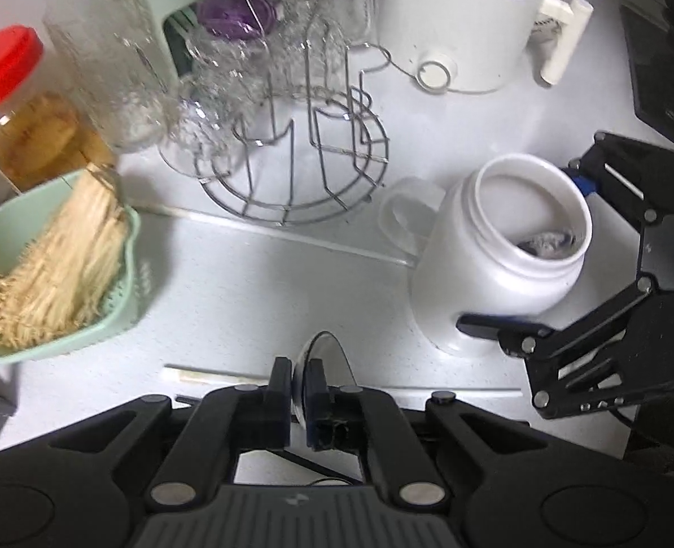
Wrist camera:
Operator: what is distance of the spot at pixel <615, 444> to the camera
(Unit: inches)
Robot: 9.8 inches
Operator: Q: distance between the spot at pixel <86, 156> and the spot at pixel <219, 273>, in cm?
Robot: 15.1 centimetres
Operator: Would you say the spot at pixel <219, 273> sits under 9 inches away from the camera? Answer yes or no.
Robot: no
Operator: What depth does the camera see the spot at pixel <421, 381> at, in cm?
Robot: 27.2 centimetres
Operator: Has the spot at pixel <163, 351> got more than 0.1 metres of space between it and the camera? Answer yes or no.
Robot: yes
